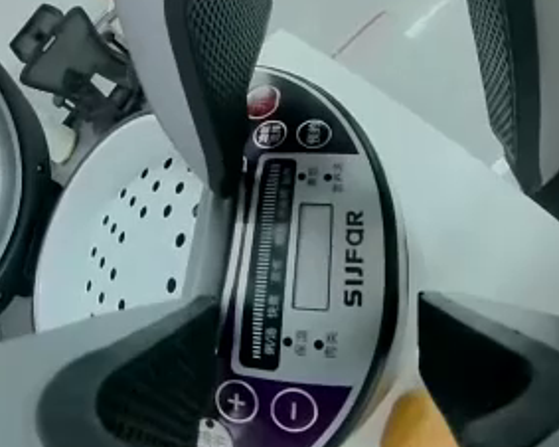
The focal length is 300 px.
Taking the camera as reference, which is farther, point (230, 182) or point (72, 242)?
point (72, 242)

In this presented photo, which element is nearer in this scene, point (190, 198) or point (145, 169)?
point (190, 198)

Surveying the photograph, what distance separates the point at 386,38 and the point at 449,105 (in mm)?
533

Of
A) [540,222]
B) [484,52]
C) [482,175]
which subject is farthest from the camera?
[482,175]

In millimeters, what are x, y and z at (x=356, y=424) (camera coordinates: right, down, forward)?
(25, 73, 99)

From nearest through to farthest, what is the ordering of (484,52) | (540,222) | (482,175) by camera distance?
1. (484,52)
2. (540,222)
3. (482,175)

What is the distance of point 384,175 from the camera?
0.117 meters

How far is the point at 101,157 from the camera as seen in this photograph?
0.272 m

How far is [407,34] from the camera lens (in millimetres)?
1202

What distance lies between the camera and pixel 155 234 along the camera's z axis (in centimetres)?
25.2

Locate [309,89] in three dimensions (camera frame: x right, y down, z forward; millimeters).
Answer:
(14, -66, 137)

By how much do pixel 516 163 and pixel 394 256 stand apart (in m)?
0.059

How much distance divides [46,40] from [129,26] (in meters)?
1.802

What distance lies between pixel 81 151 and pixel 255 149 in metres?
2.452

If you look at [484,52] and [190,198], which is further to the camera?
[190,198]

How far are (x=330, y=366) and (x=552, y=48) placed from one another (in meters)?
0.127

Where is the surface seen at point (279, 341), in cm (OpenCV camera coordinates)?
(0.0, 4.2, 10.7)

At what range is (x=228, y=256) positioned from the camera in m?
0.118

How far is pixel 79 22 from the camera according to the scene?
124.9 cm

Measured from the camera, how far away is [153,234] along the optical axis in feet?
0.831

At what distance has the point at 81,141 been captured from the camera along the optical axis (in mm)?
2061

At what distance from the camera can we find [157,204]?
0.860 feet

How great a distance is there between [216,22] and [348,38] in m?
1.633
